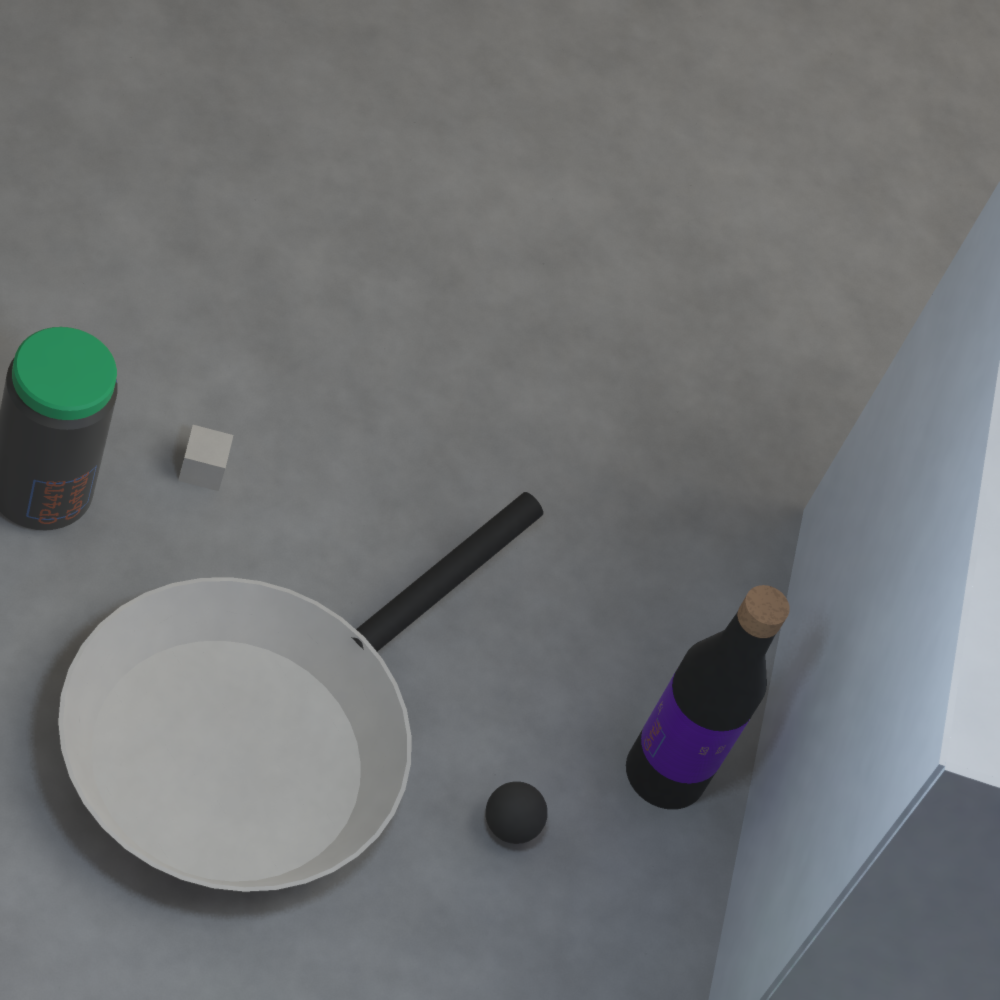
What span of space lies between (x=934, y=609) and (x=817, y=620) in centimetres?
34.1

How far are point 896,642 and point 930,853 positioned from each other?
0.173m

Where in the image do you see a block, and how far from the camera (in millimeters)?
[205,458], 2120 millimeters

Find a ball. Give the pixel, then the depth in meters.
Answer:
(516, 812), 2.011 meters

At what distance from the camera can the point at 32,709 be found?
2010 mm

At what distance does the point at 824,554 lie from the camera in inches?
83.58

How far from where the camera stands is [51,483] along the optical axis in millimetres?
2034

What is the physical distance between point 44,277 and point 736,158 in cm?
59.9

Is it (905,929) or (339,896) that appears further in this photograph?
(339,896)

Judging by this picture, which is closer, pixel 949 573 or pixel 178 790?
pixel 949 573

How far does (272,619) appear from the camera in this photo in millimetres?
2066

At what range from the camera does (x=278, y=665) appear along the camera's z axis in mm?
2071

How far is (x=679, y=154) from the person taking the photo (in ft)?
7.996

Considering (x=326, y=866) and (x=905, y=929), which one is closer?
(x=905, y=929)

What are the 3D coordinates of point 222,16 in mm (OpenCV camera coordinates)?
(-225, -392, 2399)

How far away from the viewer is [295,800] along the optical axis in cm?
201.6

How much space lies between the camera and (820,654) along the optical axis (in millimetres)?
2019

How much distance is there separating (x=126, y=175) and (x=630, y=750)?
602mm

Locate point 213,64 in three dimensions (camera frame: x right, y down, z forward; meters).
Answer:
(-0.229, -0.349, 2.368)
